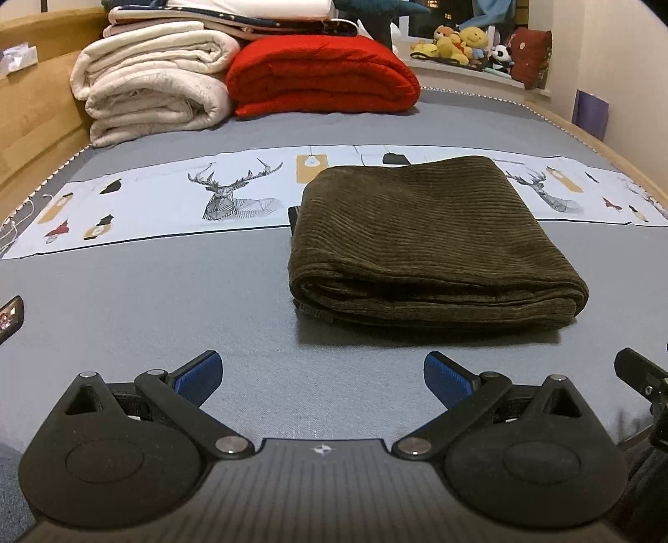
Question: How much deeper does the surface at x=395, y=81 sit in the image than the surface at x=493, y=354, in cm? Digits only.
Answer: 52.3

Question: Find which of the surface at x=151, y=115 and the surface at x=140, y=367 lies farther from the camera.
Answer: surface at x=151, y=115

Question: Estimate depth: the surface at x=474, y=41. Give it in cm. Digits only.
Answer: 118.8

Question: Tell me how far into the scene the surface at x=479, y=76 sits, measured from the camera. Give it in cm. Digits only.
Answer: 121.1

